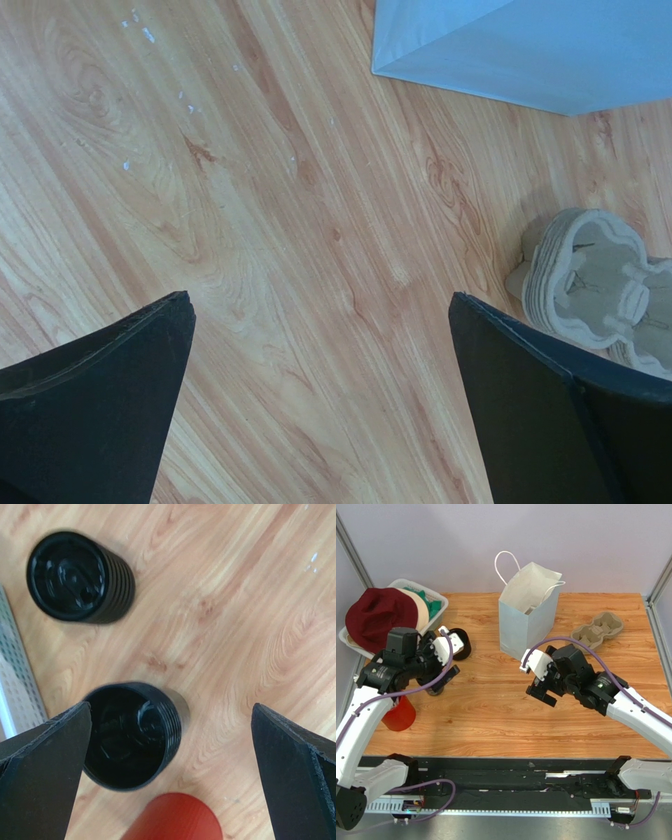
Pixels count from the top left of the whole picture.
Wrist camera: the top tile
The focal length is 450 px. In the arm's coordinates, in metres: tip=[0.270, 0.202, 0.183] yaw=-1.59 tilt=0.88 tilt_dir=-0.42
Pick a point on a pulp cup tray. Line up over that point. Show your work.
Pulp cup tray: at (613, 289)
Spot straight below the gripper: (218, 255)
Offset right in the picture ≈ 0.319 m
Offset up in the picture ≈ -0.041 m
Picture right, in the arm's axes = (cos(yaw), sin(yaw)) = (cos(-1.59), sin(-1.59)) = (-0.019, -1.000)
Picture up, in the arm's axes = (-sin(yaw), cos(yaw)) = (1.000, -0.019)
Move = offset right × picture right + offset up × picture up = 0.319 × (-0.019, -1.000) + (-0.041) × (1.000, -0.019) = (-0.047, -0.318) m
Target = tip + move = (0.270, 0.202) + (-0.047, -0.318) = (0.223, -0.116) m
Length of the move = √((-0.047)² + (-0.318)²) = 0.321 m
Lined up already (within 0.02 m)? 0.321 ≥ 0.02, so no
